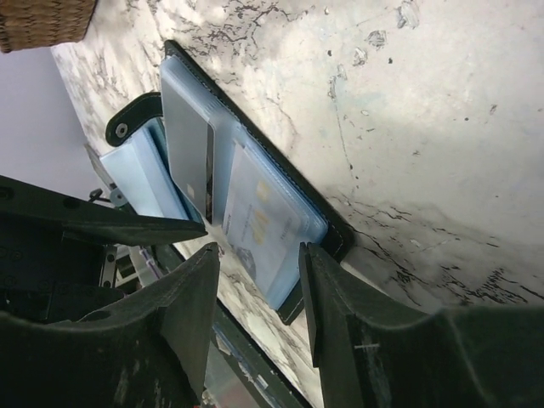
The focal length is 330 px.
How far is the surface at x=301, y=192 from where the picture was taken? [cm] 14.6 centimetres.
What depth does the camera see the surface at x=489, y=294 at? [cm] Roughly 9.8 centimetres.
Depth of the surface at x=495, y=212 from the viewer? [cm] I'd say 8.7 centimetres.
